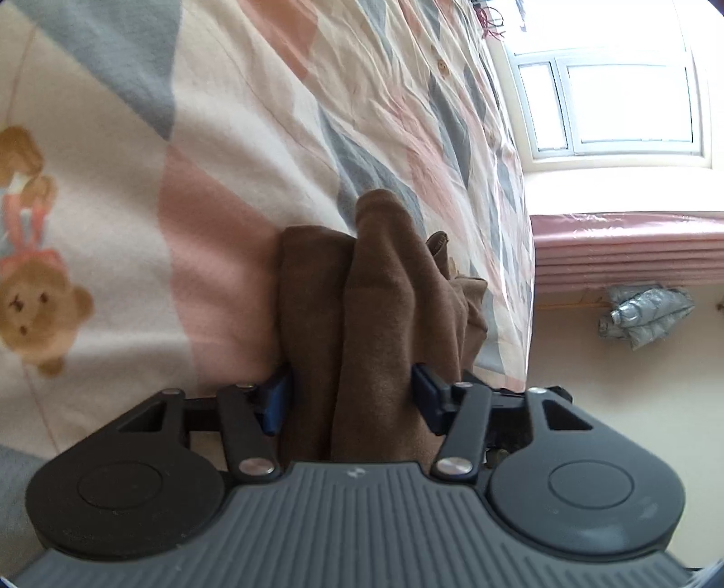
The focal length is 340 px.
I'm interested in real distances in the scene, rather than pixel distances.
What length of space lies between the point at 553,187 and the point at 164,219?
2.52m

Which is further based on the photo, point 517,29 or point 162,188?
point 517,29

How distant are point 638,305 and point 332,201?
2.00m

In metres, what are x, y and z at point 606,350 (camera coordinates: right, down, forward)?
(1.626, 0.404, 1.728)

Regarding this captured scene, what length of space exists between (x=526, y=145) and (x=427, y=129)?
239.3 centimetres

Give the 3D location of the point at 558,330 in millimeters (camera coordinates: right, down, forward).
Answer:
(1402, 292, 2026)

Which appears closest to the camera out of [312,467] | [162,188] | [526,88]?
[312,467]

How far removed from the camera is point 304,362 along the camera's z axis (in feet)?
0.45

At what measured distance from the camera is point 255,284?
0.465ft

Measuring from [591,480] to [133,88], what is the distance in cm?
16.9

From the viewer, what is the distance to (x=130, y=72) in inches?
3.16

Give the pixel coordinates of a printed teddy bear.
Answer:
(34, 307)

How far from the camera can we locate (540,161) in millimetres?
2222

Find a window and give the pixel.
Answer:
(612, 77)

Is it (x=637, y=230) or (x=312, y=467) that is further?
(x=637, y=230)

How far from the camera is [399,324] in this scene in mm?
137

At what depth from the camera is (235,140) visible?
131 mm

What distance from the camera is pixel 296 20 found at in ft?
0.58

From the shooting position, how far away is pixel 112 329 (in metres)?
0.09
